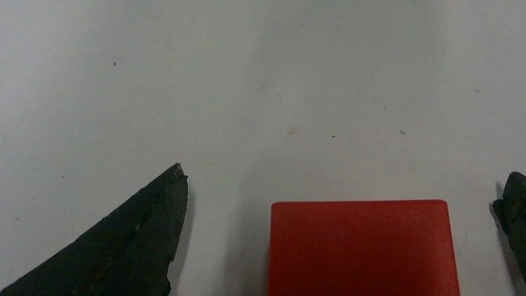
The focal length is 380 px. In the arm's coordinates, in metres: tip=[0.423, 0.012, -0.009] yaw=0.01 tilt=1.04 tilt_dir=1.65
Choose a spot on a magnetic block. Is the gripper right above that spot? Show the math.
Magnetic block: at (362, 260)
Where the gripper would land: (345, 191)
Offset right in the picture ≈ 0.004 m
Offset up in the picture ≈ -0.020 m
Picture right, in the arm's axes = (cos(yaw), sin(yaw)) = (cos(0.01), sin(0.01)) = (1.000, 0.010)
Picture up, in the arm's axes = (-sin(yaw), cos(yaw)) = (-0.010, 1.000)
Move = offset right × picture right + offset up × picture up = 0.004 × (1.000, 0.010) + (-0.020) × (-0.010, 1.000) = (0.004, -0.020) m
New position = tip + move = (0.423, 0.012) + (0.004, -0.020) = (0.427, -0.008) m
Length of the move = √(0.004² + (-0.020)²) = 0.02040 m
Lined up (within 0.02 m)? 0.02040 ≥ 0.02, so no
